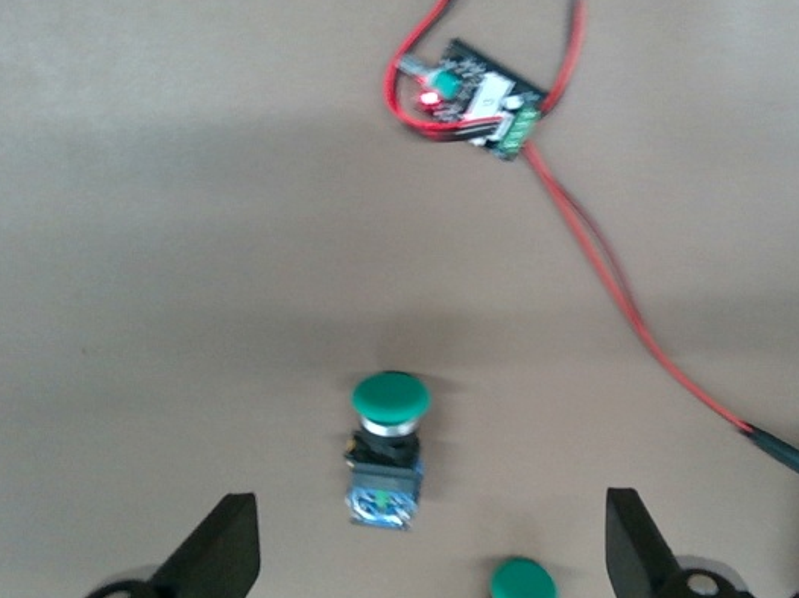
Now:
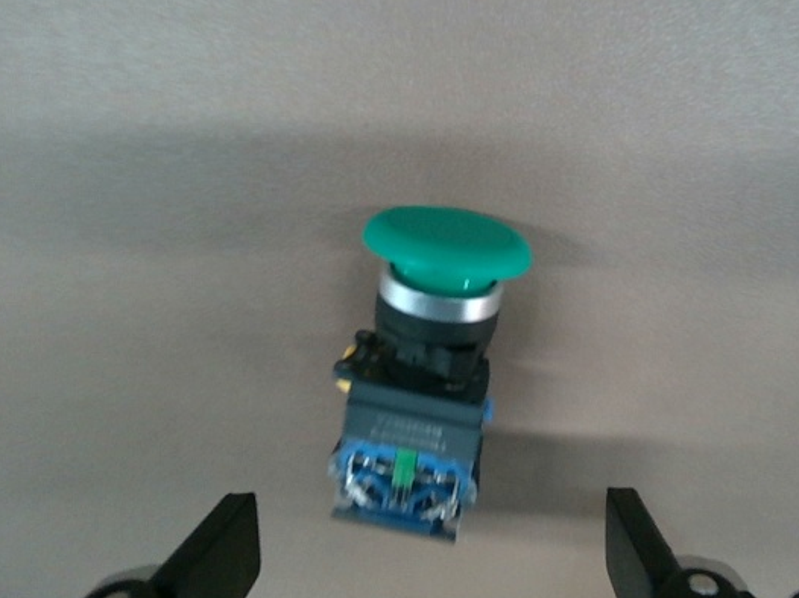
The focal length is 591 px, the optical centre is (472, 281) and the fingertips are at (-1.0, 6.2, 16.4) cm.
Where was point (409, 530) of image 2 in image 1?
[388, 527]
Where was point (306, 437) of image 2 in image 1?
[332, 485]
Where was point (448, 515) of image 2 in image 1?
[406, 518]
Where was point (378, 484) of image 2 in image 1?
[371, 507]
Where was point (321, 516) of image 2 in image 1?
[344, 522]
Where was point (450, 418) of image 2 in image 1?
[399, 475]
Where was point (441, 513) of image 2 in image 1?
[403, 518]
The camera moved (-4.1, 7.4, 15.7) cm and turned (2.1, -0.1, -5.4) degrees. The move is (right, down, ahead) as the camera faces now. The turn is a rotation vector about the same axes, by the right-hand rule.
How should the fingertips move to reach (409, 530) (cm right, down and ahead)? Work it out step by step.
In image 1: (388, 527)
Lens distortion: small
With the camera's turn undone = (388, 527) rotated by (-2.1, 0.1, 5.4) degrees = (364, 544)
Parallax in x = 364 − 409 = -45 px
Pixels from centre = 364 − 472 = -108 px
Depth = (focal length × move right − pixels from centre × move ahead) ÷ parallax = (591 × (-4.1) − (-108) × 15.7) ÷ (-45) = (-2423.1 − (-1695.6)) ÷ (-45) = -727.5 ÷ (-45) = 16.2 cm
Right of the camera = (x − centre x) × depth ÷ focal length = (409 − 472) × 16.2 ÷ 591 = -1.7 cm
Down from the camera = (y − centre y) × depth ÷ focal length = (530 − 281) × 16.2 ÷ 591 = 6.8 cm
From the fingertips = (right, down, depth) − fingertips = (-1.7, 6.8, 16.2) − (-1.0, 6.2, 16.4) = (-0.7, 0.6, -0.2) cm
Is that point where the fingertips would close? yes
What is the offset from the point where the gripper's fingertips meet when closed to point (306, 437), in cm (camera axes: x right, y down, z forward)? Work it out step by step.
In image 1: (332, 485)
Lens distortion: small
With the camera's turn undone = (332, 485) rotated by (-2.1, 0.1, 5.4) degrees = (311, 495)
Parallax in y = 495 − 437 = 58 px
Pixels from centre = 495 − 281 = 214 px
Depth = (focal length × move down − pixels from centre × move ahead) ÷ parallax = (591 × 7.4 − 214 × 15.7) ÷ 58 = (4373.4 − 3359.8) ÷ 58 = 1013.6 ÷ 58 = 17.5 cm
Right of the camera = (x − centre x) × depth ÷ focal length = (306 − 472) × 17.5 ÷ 591 = -4.9 cm
Down from the camera = (y − centre y) × depth ÷ focal length = (437 − 281) × 17.5 ÷ 591 = 4.6 cm
From the fingertips = (right, down, depth) − fingertips = (-4.9, 4.6, 17.5) − (-1.0, 6.2, 16.4) = (-3.9, -1.6, 1.1) cm
Is that point where the fingertips would close? maybe
